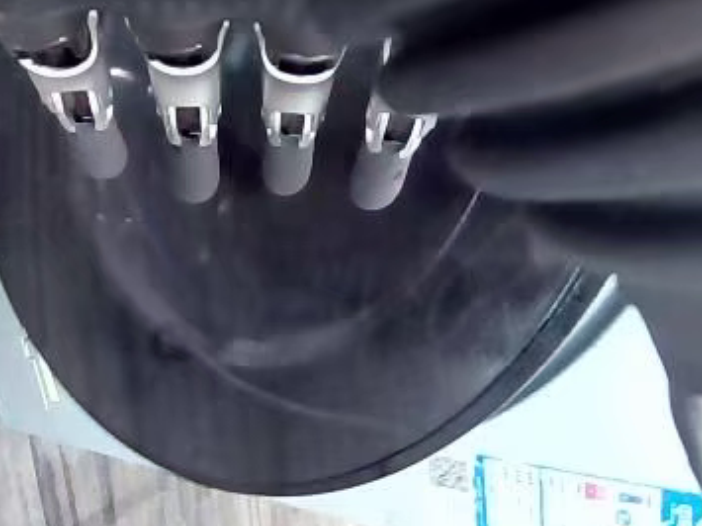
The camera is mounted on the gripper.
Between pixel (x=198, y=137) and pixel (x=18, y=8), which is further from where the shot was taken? Pixel (x=198, y=137).
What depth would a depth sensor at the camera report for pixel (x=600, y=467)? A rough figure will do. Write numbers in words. Three hundred four millimetres.
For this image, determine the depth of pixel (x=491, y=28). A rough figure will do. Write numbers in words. Sixty-two millimetres.
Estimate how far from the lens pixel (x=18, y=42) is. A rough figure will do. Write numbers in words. One hundred millimetres.
